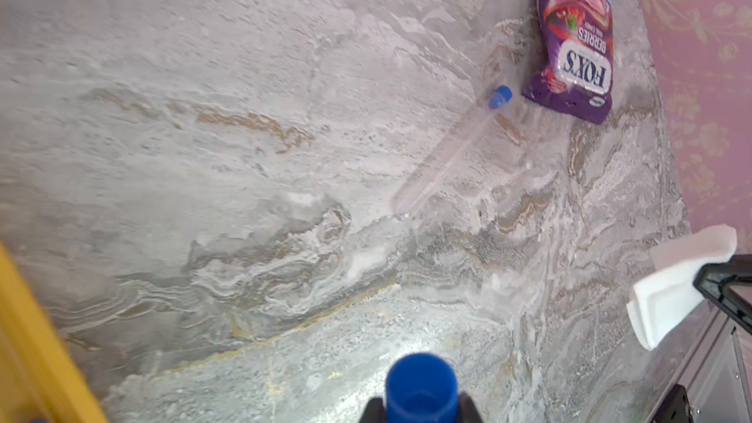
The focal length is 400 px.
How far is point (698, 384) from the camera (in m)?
0.589
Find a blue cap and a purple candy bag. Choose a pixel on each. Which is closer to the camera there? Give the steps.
Blue cap: pixel (419, 378), depth: about 8.8 cm
Purple candy bag: pixel (572, 81), depth: about 40.6 cm
Depths: 8.8 < 40.6
Closer to the camera: blue cap
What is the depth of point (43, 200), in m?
0.196
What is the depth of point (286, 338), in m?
0.259
